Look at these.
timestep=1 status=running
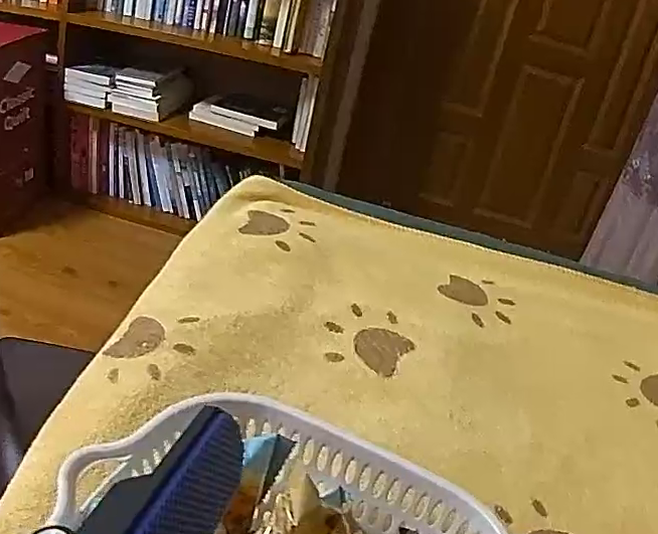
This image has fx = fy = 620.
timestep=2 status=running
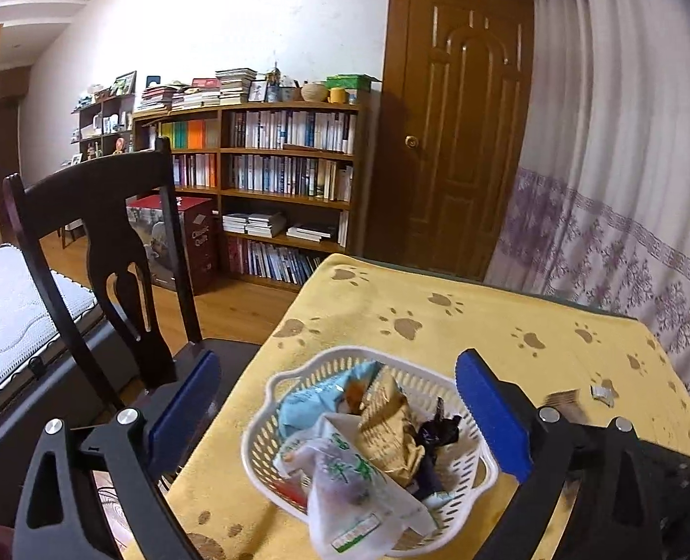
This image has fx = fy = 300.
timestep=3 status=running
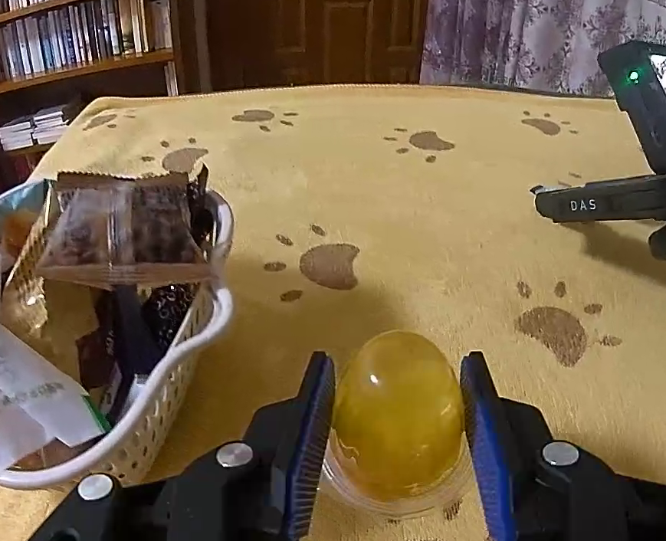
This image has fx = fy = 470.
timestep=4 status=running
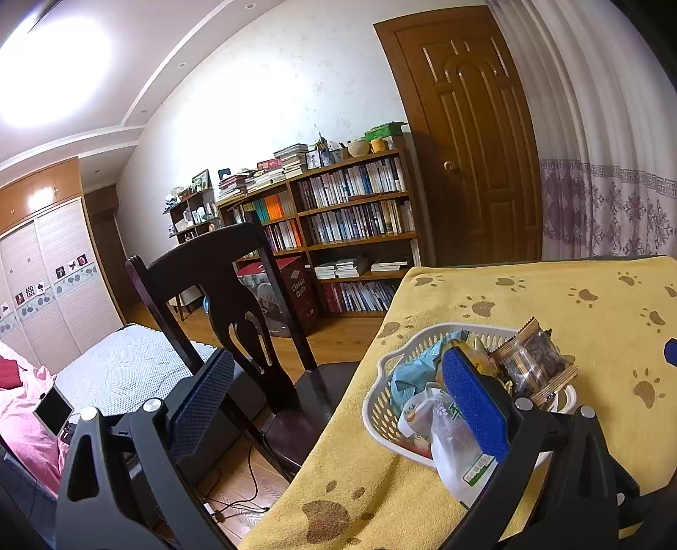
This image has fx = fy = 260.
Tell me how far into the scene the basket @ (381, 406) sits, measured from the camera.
The depth is 0.7 ft.
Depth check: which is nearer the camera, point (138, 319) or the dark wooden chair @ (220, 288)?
The dark wooden chair @ (220, 288) is in front.
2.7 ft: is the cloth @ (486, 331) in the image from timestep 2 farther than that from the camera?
No
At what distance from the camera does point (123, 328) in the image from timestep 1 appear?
Approximately 1.3 ft.
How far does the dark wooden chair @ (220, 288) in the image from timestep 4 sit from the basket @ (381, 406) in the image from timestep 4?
Somewhere around 1.7 ft.
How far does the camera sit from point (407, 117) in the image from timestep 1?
I'd say 5.7 ft.
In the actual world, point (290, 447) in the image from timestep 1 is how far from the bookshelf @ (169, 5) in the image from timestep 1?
Straight line: 5.2 ft.
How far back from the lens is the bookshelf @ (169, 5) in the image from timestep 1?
About 5.1 ft.
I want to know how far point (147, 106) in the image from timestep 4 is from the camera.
I'd estimate 7.0 ft.
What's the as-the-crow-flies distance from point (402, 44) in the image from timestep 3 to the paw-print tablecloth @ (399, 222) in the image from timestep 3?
Best guess: 5.0 ft.
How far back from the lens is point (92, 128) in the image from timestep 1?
About 5.7 ft from the camera.
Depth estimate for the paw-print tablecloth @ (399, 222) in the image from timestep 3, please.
Depth: 1.1 ft.
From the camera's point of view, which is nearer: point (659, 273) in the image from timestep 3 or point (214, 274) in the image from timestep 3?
point (214, 274) in the image from timestep 3
